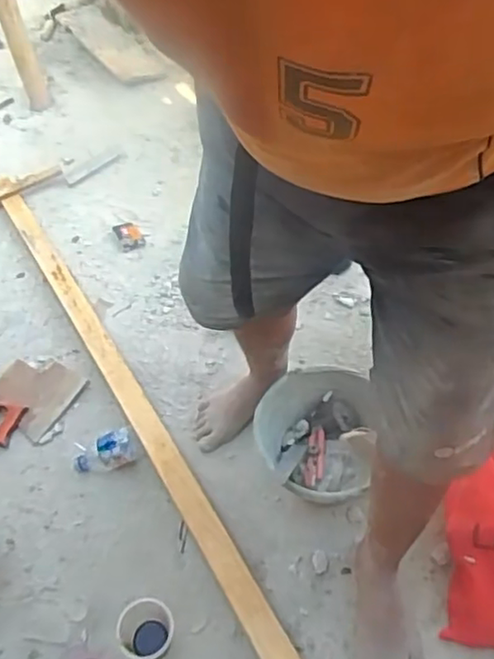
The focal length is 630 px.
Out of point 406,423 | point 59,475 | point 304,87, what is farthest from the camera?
point 59,475

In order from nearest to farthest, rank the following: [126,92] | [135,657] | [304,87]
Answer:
[304,87], [135,657], [126,92]

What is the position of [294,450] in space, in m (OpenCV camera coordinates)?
(0.087, 0.221, 1.196)

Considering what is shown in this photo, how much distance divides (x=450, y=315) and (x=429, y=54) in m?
0.428

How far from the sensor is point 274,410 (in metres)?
1.221

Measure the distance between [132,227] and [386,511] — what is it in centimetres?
107.8

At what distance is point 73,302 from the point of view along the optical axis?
1.509m

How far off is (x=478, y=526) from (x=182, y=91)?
67.89 inches

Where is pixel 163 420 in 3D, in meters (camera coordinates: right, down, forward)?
(-0.173, 0.184, 1.308)

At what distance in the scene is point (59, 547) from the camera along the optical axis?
3.931 ft

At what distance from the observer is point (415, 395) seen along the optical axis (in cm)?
72.4

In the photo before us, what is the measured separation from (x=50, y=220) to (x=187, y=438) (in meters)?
0.792

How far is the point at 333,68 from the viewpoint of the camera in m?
0.257

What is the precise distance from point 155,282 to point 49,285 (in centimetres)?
28.1

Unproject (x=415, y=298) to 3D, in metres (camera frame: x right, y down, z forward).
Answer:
(0.170, -0.033, 0.641)

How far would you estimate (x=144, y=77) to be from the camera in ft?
7.219

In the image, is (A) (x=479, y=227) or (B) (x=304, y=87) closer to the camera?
(B) (x=304, y=87)

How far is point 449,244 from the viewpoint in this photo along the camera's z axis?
564mm

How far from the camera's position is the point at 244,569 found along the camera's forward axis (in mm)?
1133

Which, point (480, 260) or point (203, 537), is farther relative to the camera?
point (203, 537)

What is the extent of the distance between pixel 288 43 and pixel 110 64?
2191mm

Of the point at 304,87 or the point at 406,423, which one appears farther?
the point at 406,423

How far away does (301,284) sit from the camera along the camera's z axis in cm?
83.9
